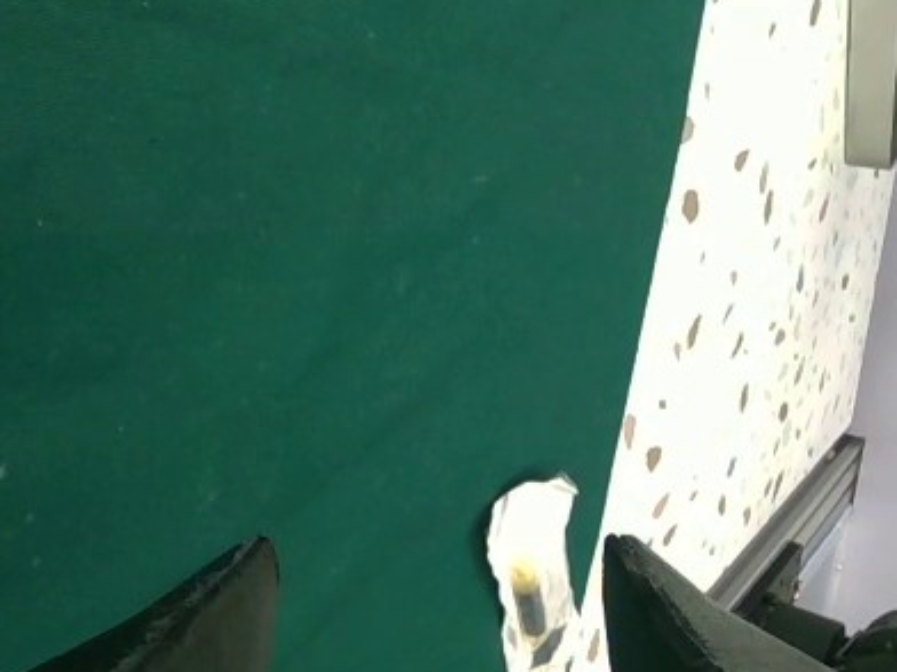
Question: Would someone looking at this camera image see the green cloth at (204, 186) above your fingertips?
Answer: Yes.

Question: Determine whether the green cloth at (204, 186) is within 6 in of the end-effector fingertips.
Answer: Yes.

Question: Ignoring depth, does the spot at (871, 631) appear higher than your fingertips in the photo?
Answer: No.

